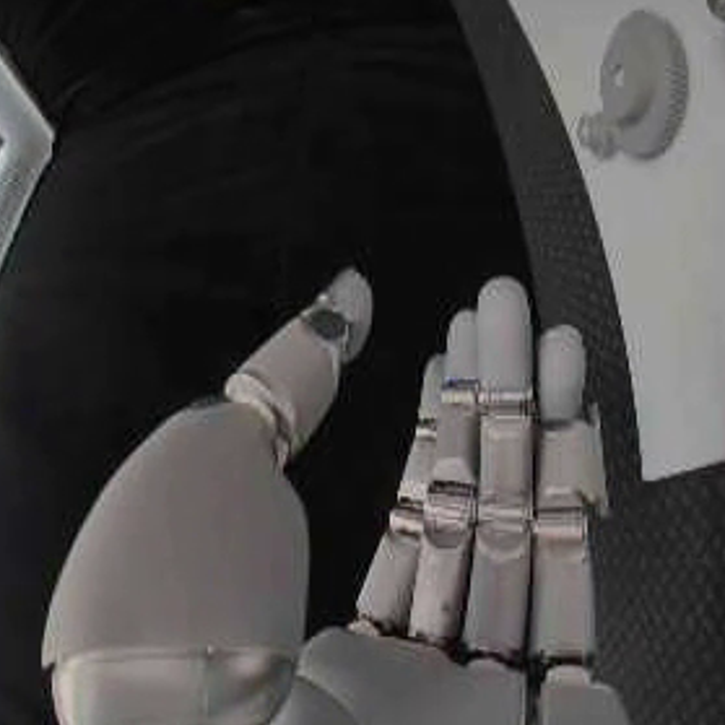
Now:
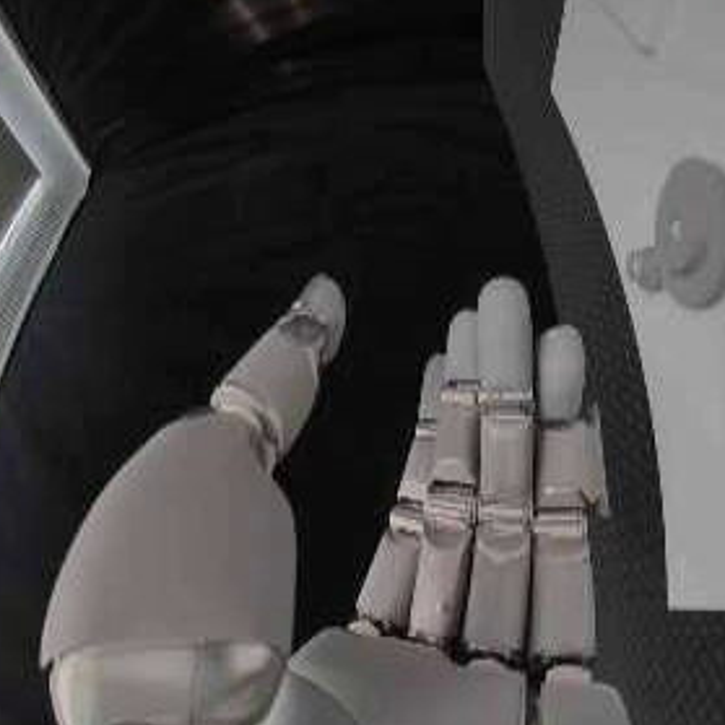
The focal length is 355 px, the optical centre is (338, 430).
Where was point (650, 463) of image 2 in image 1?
[618, 338]
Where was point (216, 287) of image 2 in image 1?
[186, 235]
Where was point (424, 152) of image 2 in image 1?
[394, 90]
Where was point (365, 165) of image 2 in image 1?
[333, 105]
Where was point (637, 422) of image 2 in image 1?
[602, 300]
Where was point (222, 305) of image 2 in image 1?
[192, 252]
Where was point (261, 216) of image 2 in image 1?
[229, 162]
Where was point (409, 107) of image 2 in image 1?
[378, 48]
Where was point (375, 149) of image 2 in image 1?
[344, 89]
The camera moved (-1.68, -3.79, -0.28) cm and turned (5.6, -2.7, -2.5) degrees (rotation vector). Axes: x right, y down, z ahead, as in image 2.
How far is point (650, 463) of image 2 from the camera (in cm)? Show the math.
Same point in image 1: (618, 338)
Lens distortion: too large to triangulate
Depth by eye ≈ 17.4 cm
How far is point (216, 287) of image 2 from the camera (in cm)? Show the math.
Same point in image 1: (186, 235)
Lens distortion: too large to triangulate
Depth by eye ≈ 90.6 cm
